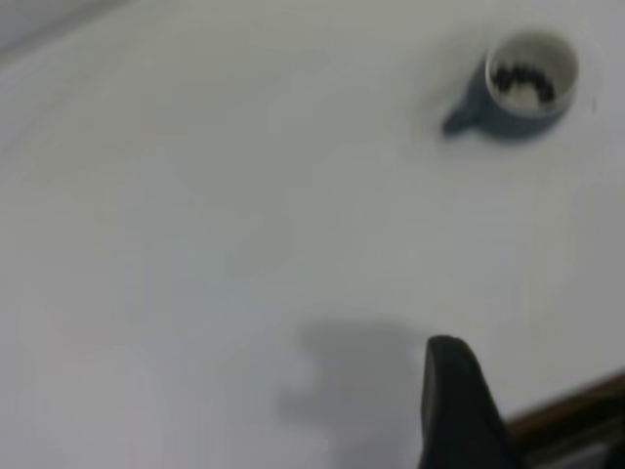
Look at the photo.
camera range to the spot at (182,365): 60 centimeters
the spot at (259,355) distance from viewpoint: 59 centimeters
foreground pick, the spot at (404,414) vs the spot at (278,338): the spot at (404,414)
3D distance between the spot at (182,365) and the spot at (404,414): 54 centimeters
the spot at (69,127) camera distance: 65 centimeters
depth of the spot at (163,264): 62 centimeters
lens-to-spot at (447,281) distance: 58 centimeters
